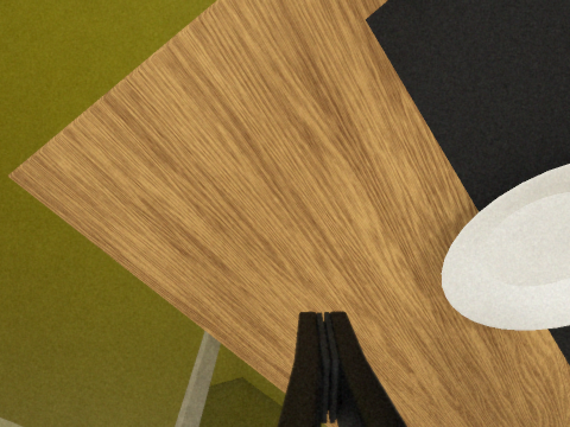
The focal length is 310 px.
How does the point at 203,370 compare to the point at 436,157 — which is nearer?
the point at 436,157

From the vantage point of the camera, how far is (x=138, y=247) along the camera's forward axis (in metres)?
0.28

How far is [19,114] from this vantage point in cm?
124.0

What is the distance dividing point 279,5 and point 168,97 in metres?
0.09

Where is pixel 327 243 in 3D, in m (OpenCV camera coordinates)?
(0.036, 0.025, 0.263)

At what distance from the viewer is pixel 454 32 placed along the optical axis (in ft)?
0.55

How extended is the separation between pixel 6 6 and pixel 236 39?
132.3 cm

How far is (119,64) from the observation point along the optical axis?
1.10 meters

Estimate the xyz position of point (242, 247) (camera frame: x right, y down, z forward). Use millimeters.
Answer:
(-36, 29, 273)

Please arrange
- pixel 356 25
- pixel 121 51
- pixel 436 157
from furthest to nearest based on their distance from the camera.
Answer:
pixel 121 51
pixel 436 157
pixel 356 25

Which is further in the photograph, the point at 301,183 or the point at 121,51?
the point at 121,51

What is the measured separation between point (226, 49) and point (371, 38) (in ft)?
0.27

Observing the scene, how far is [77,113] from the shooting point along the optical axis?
1.22 meters

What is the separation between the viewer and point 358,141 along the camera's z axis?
0.21 m

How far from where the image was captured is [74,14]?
1023 mm

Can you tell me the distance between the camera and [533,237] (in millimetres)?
237

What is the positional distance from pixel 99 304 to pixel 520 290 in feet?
7.10
